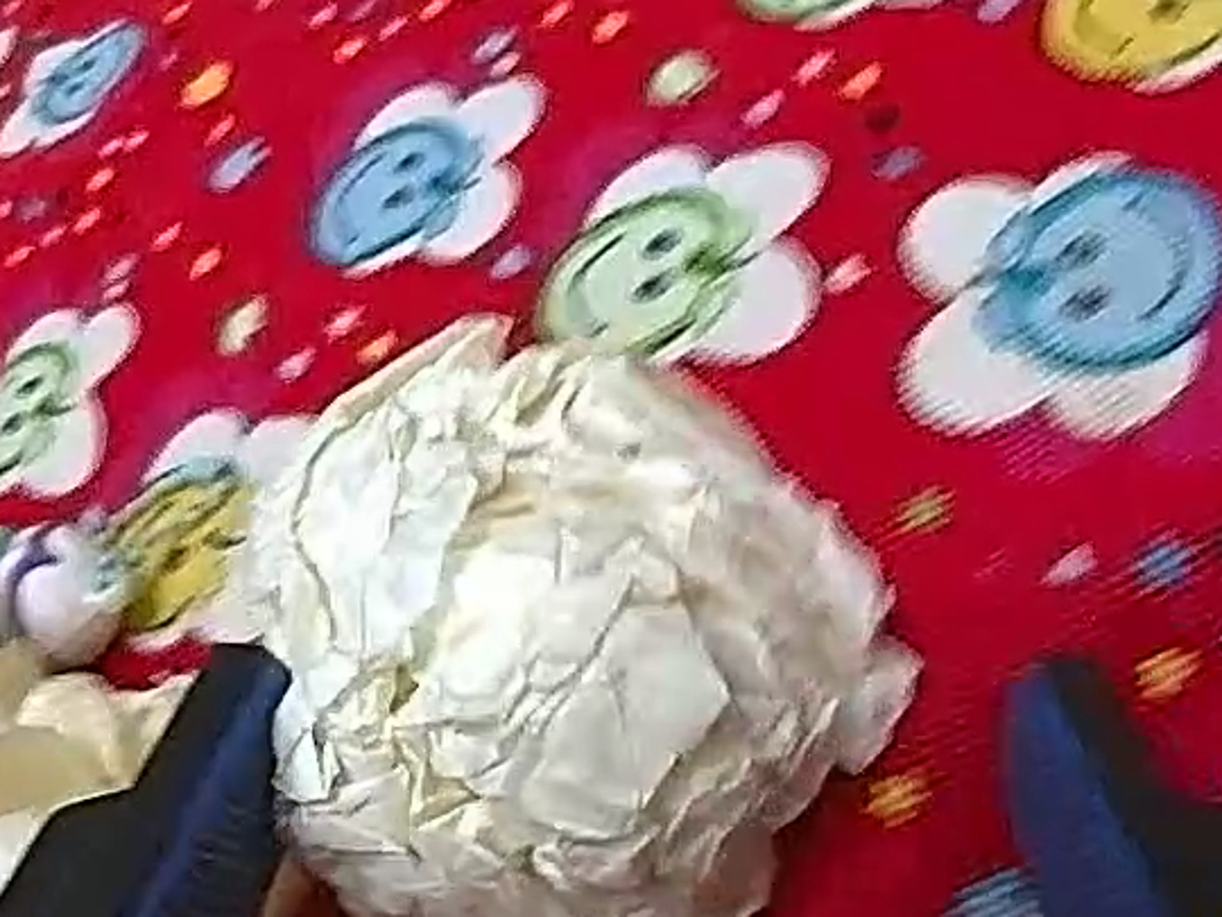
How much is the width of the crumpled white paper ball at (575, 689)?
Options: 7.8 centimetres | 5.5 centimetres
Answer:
5.5 centimetres
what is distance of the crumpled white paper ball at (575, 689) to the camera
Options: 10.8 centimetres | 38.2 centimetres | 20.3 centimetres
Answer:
10.8 centimetres
